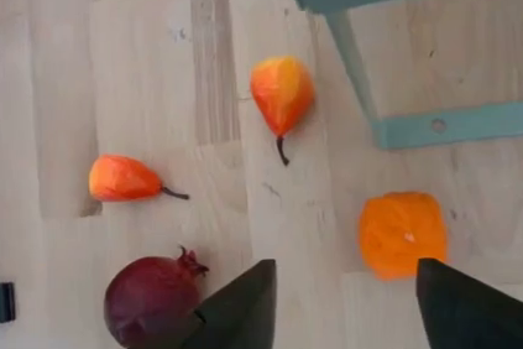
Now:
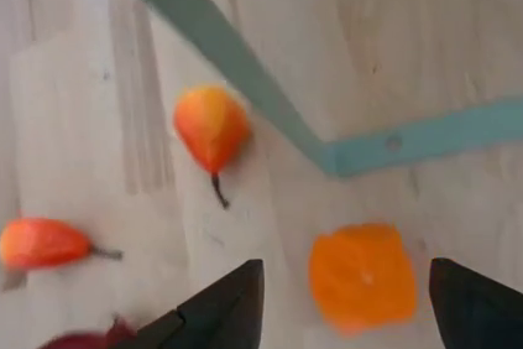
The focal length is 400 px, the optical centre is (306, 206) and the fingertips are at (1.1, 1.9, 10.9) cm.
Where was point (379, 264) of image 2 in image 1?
[420, 227]
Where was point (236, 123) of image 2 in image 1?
[306, 93]
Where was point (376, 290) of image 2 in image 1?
[417, 247]
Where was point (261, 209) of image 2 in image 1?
[317, 169]
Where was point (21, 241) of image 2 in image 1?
[107, 176]
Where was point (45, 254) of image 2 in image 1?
[125, 189]
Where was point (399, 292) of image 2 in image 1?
[435, 251]
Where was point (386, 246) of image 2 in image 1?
[426, 213]
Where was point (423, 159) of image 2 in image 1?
[463, 141]
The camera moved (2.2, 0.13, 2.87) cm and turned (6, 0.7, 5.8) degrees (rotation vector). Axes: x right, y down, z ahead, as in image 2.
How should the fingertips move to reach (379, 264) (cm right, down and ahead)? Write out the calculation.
In image 1: (420, 227)
Lens distortion: small
Corrected for the turn = (420, 227) rotated by (-6, -0.7, -5.8) degrees = (419, 258)
Disparity in x = 419 - 379 = 40 px
Pixels from centre = 419 - 306 = 113 px
Depth = (focal length × move right - pixels from centre × move ahead) / disparity = (400 × 2.2 - 113 × 2.87) / 40 = (880 - 324.31) / 40 = 555.69 / 40 = 13.9 cm
Right of the camera = (x - centre x) × depth / focal length = (379 - 306) × 13.9 / 400 = 2.5 cm
Down from the camera = (y - centre y) × depth / focal length = (264 - 206) × 13.9 / 400 = 2.0 cm
From the fingertips = (right, down, depth) - fingertips = (2.5, 2.0, 13.9) - (1.1, 1.9, 10.9) = (1.4, 0.1, 3.0) cm
Between the fingers? no
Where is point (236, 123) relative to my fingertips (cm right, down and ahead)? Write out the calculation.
In image 1: (306, 93)
Lens distortion: small
Corrected for the turn = (306, 93) rotated by (-6, -0.7, -5.8) degrees = (292, 138)
Disparity in x = 292 - 236 = 56 px
Pixels from centre = 292 - 306 = -14 px
Depth = (focal length × move right - pixels from centre × move ahead) / disparity = (400 × 2.2 - (-14) × 2.87) / 56 = (880 - (-40.18)) / 56 = 920.18 / 56 = 16.4 cm
Right of the camera = (x - centre x) × depth / focal length = (236 - 306) × 16.4 / 400 = -2.9 cm
Down from the camera = (y - centre y) × depth / focal length = (123 - 206) × 16.4 / 400 = -3.4 cm
From the fingertips = (right, down, depth) - fingertips = (-2.9, -3.4, 16.4) - (1.1, 1.9, 10.9) = (-4.0, -5.3, 5.5) cm
Between the fingers? no
